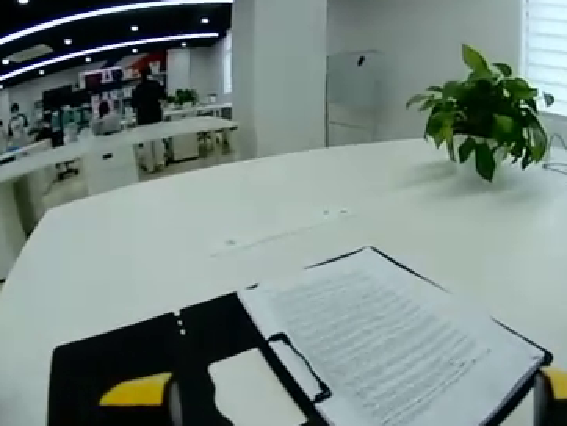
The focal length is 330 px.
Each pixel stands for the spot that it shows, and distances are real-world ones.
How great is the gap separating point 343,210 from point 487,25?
98.47 inches

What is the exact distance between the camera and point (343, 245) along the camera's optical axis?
512mm

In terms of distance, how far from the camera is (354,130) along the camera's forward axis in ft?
12.03

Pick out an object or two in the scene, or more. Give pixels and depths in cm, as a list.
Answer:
- pages (386, 345): 29.1 cm

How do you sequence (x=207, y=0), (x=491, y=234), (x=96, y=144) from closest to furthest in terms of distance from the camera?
(x=491, y=234) < (x=96, y=144) < (x=207, y=0)

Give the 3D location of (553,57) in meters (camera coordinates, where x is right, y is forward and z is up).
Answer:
(1.831, 1.561, 1.178)

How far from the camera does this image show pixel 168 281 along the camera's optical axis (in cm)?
45.6

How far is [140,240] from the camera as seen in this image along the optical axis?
1.951ft

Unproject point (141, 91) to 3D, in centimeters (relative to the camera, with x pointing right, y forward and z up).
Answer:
(-198.1, 396.0, 160.3)

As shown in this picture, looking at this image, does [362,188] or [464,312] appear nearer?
[464,312]

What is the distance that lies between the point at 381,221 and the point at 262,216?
0.756ft

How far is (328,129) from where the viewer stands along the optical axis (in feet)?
13.27

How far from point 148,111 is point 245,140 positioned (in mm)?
1979

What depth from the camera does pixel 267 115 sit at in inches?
110.54

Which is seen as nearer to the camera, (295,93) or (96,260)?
(96,260)

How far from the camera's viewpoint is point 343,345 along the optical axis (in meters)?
0.30

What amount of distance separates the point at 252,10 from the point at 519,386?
300.2 cm

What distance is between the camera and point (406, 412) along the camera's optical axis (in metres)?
0.21
